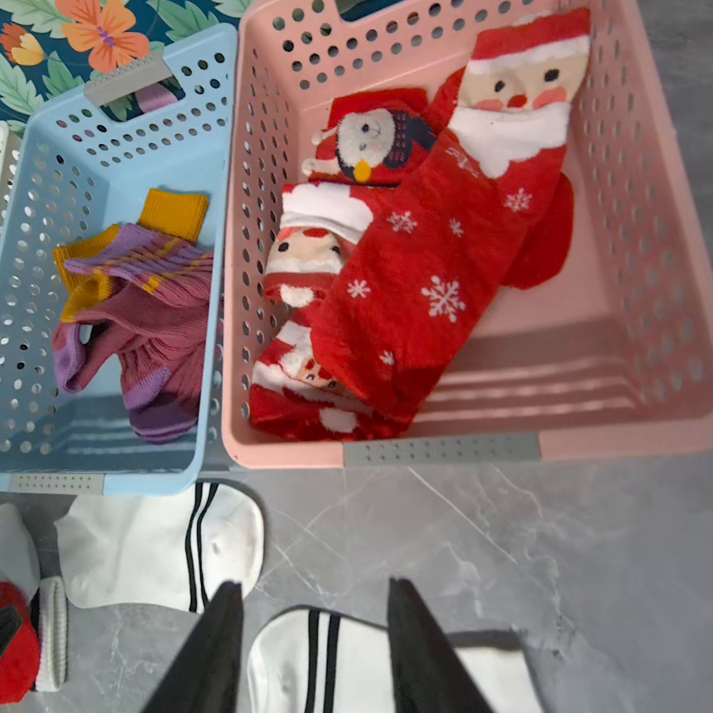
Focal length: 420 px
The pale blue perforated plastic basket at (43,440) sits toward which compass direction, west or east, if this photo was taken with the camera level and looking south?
east
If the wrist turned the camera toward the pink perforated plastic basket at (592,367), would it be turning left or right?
right
